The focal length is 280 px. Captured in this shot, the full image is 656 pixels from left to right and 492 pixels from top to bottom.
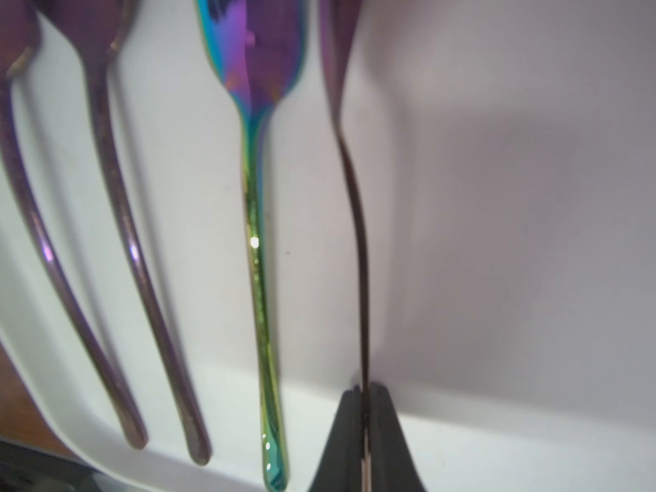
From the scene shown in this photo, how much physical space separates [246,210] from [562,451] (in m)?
0.114

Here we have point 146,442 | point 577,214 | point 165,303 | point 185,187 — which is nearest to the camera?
point 577,214

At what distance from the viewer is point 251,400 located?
0.360 feet

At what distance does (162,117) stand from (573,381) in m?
0.123

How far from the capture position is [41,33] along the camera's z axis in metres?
0.072

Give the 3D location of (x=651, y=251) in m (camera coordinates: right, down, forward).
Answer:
(0.067, 0.001, 0.051)

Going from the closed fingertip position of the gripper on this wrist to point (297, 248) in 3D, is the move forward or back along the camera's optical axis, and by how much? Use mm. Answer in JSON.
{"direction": "back", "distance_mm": 19}

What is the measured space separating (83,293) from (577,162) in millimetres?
154

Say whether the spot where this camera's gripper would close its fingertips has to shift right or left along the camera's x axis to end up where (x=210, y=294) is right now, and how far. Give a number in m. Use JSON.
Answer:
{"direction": "left", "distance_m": 0.046}

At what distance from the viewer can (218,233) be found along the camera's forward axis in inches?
3.20

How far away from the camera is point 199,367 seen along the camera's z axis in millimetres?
109

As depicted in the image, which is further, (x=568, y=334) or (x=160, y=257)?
(x=160, y=257)

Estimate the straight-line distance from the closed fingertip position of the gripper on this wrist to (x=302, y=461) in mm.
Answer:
45

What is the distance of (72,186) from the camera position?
0.293 ft

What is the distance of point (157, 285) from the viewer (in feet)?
0.317

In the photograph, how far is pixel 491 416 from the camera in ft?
0.263

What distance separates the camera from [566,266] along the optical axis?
0.057 m

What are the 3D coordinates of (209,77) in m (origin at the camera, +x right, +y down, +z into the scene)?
(-0.026, -0.035, 0.064)

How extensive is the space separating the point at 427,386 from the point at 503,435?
29 millimetres

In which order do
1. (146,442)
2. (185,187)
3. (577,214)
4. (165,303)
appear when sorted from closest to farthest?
1. (577,214)
2. (185,187)
3. (165,303)
4. (146,442)

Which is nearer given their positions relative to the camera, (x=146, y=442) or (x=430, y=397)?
(x=430, y=397)

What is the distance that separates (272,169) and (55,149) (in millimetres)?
66

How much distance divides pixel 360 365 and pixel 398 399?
0.017 meters

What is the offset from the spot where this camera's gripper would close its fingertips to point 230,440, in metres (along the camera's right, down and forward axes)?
(-0.052, 0.029, 0.031)

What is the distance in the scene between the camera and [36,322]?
0.122 meters

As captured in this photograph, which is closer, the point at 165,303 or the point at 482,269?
the point at 482,269

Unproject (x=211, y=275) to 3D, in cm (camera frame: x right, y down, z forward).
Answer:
(-3.5, 0.9, 8.9)
